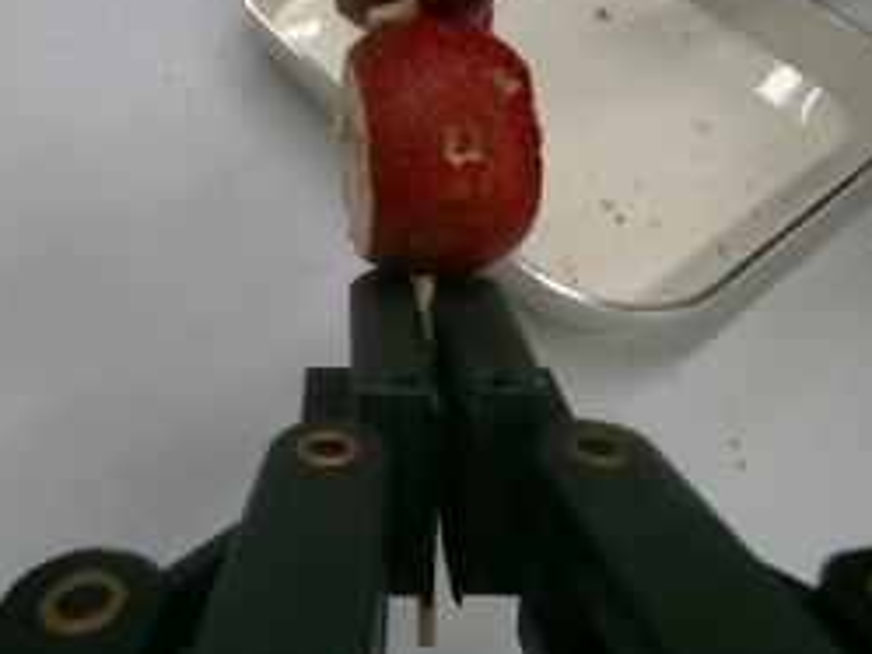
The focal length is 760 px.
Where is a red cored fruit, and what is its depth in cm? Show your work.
Pixel: (436, 120)
Endpoints: (424, 18), (456, 271)
Span in the image = sqrt((456 - 424)^2 + (271 - 18)^2) = 255 px
Real span ≈ 2.7 cm
Distance = focal length * real span / span in the image = 760 * 2.7 / 255 = 8.0 cm
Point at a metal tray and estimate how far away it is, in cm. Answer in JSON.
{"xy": [730, 106], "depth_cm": 21.7}
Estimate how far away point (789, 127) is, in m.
0.216
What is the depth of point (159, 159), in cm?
18.5
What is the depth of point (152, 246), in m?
0.170
